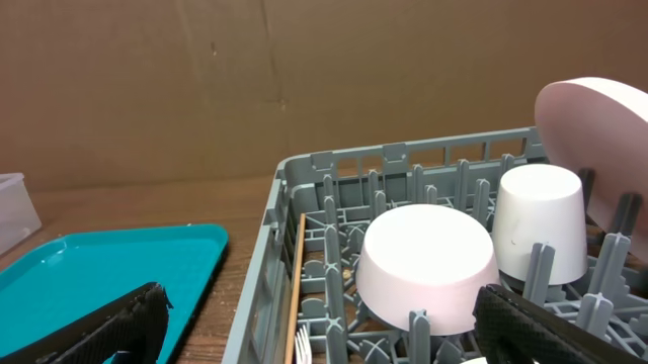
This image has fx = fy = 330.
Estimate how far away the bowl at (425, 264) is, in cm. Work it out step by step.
Physical size: about 10.4 cm
Opposite edges: (359, 257), (498, 280)
Apparent size = sqrt((498 - 359)^2 + (280 - 257)^2) = 141 px
Distance from the camera = focal length * physical size / apparent size = 330 * 10.4 / 141 = 24.3 cm
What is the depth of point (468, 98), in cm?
55.9
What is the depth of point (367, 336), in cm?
27.4
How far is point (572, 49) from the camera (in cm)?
51.3
